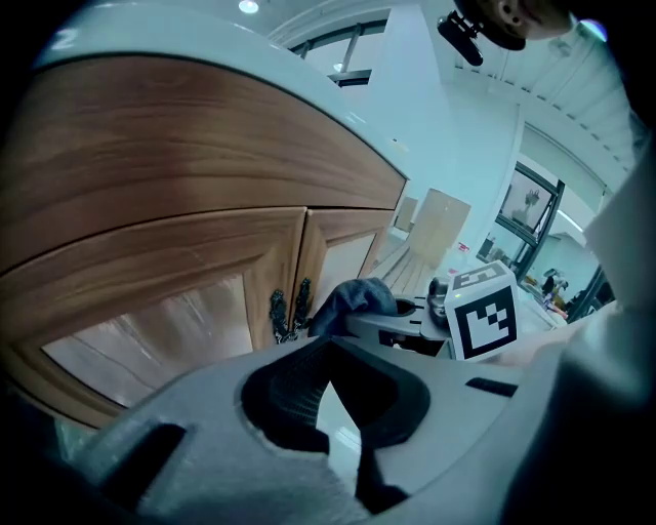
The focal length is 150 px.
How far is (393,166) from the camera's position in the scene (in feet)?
0.703

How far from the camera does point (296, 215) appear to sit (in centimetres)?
12.2

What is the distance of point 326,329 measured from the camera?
0.195 m

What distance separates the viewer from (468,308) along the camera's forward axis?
0.304ft

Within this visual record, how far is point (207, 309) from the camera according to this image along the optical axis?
100 mm

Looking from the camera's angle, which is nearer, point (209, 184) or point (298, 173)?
point (209, 184)

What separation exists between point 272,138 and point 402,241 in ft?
7.559

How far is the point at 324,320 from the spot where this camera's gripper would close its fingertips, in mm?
92

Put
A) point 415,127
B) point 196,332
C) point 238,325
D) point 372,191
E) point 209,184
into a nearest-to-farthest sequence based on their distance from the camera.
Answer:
point 209,184
point 196,332
point 238,325
point 372,191
point 415,127

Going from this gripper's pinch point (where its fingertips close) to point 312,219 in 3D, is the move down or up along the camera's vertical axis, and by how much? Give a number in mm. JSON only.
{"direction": "up", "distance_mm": 90}

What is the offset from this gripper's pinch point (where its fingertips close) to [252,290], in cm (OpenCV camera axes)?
(-7.4, -2.6, 1.7)

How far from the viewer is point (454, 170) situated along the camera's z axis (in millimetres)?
1574

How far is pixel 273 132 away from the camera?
7.3cm

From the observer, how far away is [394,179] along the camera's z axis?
247 mm

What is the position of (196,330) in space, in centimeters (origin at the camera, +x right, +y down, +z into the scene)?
(-10.9, 5.9, 9.9)

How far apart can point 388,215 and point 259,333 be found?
31.9 centimetres

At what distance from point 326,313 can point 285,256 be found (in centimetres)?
10.3

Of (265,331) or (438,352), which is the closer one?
(438,352)

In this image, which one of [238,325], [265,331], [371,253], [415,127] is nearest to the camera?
[238,325]

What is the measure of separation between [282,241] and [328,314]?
0.119m

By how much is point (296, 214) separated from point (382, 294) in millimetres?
137

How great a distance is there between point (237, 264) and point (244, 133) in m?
0.083

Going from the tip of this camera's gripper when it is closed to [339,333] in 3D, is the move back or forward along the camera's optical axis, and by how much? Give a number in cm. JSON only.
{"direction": "forward", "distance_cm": 8.6}

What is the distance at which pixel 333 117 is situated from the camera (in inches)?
3.66

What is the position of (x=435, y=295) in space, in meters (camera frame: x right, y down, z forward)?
(0.121, 0.041, 0.152)

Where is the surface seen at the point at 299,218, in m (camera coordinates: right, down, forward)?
(-0.023, -0.034, 0.126)

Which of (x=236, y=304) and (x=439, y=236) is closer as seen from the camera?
(x=236, y=304)
